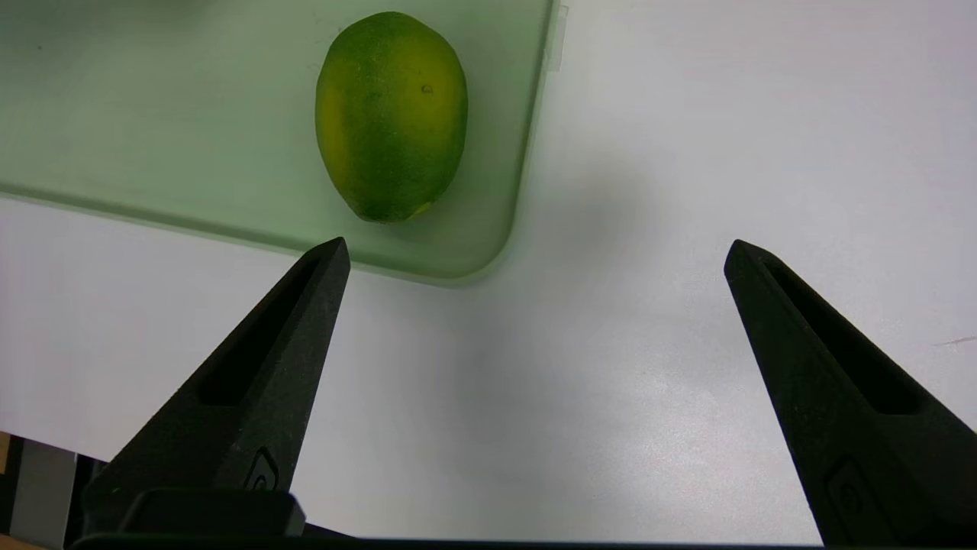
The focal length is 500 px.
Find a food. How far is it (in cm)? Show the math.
Pixel: (391, 90)
Opposite edges: (315, 117), (466, 117)
Size in the image = 466 - 315 = 151 px
Real size ≈ 5.9 cm
Depth = focal length · real size / size in the image = 500 · 5.9 / 151 = 19.5 cm
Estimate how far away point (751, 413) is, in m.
0.226
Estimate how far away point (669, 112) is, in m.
0.226
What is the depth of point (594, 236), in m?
0.234
